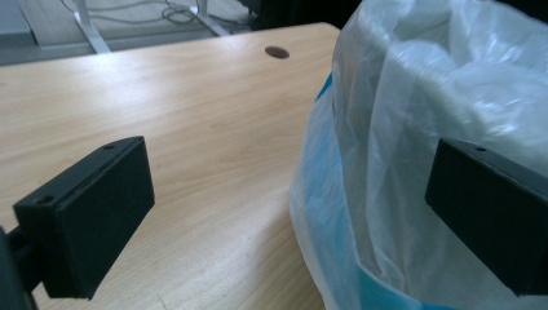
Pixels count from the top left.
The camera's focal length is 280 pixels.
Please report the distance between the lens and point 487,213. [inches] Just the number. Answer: 3
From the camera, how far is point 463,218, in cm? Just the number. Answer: 8
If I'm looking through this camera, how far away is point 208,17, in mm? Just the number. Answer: 2000
